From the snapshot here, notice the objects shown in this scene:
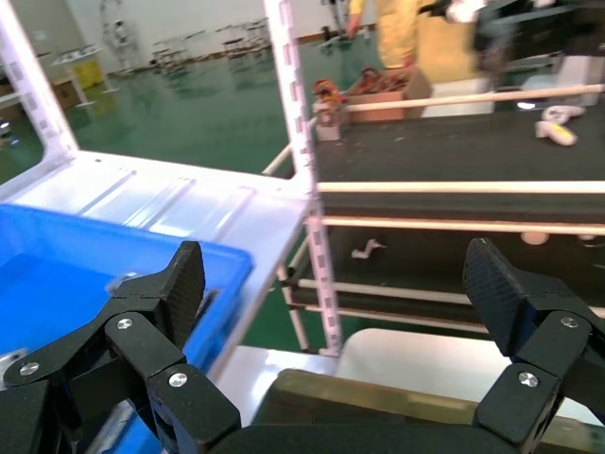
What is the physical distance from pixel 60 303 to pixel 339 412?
1.321 ft

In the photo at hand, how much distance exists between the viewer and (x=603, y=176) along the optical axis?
1.204m

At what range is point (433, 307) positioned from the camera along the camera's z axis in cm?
144.0

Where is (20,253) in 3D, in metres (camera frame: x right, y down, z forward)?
(-0.382, 0.037, 0.558)

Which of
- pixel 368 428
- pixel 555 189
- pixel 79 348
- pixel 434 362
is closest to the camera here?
pixel 368 428

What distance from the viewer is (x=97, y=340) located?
0.106 m

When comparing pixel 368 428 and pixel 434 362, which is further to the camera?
pixel 434 362

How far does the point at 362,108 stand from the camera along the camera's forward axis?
1.985m

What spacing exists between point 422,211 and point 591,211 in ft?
1.439

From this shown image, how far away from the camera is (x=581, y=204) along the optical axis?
1.106m

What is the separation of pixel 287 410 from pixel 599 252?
4.526ft

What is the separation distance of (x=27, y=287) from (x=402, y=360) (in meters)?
0.566

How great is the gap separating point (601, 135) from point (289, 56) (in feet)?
4.514

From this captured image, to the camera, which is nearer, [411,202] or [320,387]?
[320,387]

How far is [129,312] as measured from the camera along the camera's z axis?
0.370 feet

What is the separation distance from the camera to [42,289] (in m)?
0.499

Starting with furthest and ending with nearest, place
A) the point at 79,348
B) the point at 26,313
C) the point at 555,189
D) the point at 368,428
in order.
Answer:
the point at 555,189, the point at 26,313, the point at 79,348, the point at 368,428

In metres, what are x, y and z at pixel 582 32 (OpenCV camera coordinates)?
(0.181, -0.125, 0.261)

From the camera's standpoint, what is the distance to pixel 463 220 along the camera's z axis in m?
1.163

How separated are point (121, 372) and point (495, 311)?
0.374ft

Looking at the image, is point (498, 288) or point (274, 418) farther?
point (274, 418)

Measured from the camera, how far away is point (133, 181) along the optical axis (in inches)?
31.64

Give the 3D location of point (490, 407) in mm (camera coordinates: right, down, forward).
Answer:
(35, 34, 76)
